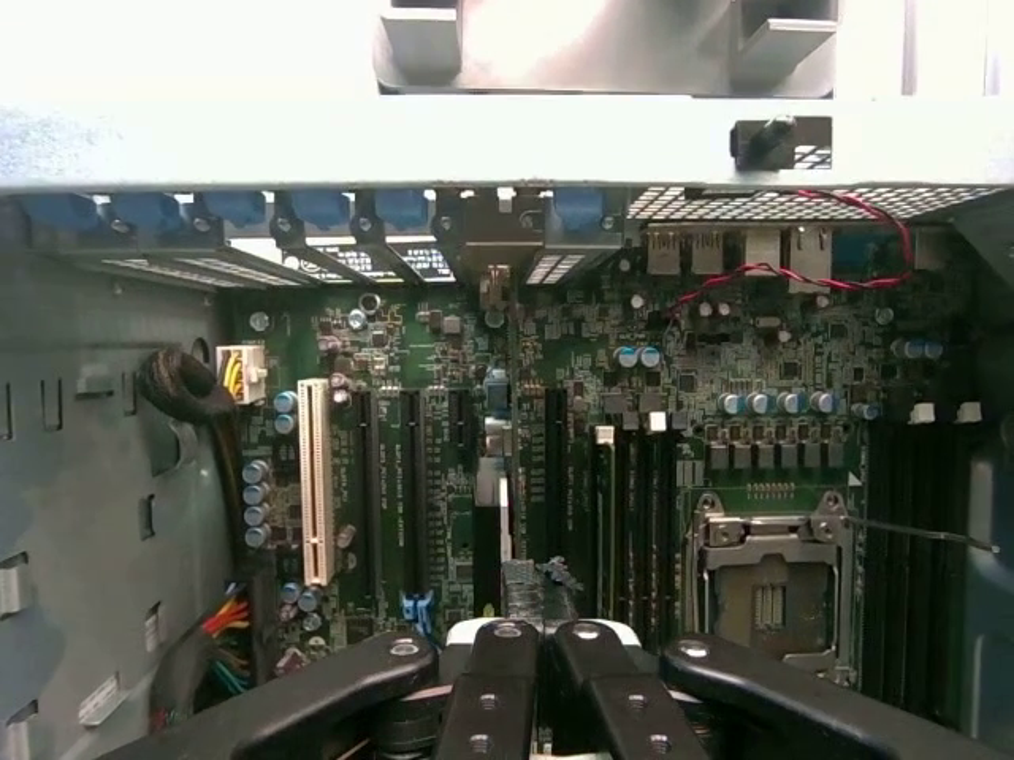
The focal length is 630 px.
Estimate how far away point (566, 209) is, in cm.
14.8
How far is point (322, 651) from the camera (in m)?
0.28
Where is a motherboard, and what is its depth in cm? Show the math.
Position in the image: (656, 450)
Opposite edges: (243, 433), (868, 463)
Size in the image = √((868 − 243)² + (463 − 433)²) = 626 px
Physical size ≈ 27.5 cm
Distance from the camera = focal length × physical size / size in the image = 630 × 27.5 / 626 = 27.7 cm
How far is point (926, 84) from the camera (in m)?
0.28
